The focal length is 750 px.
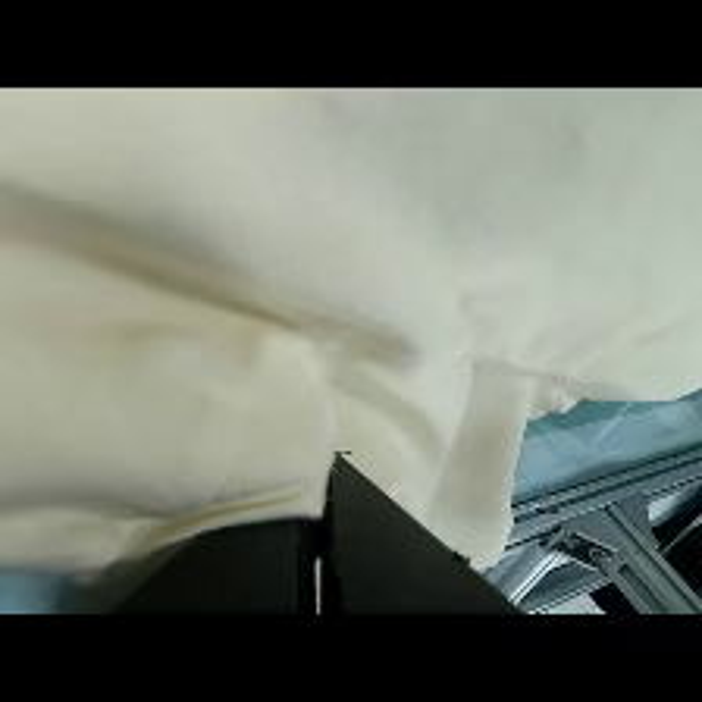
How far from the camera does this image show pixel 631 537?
383 millimetres

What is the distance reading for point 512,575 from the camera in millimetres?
383

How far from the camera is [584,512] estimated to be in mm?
369

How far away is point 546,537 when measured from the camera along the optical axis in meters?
0.36
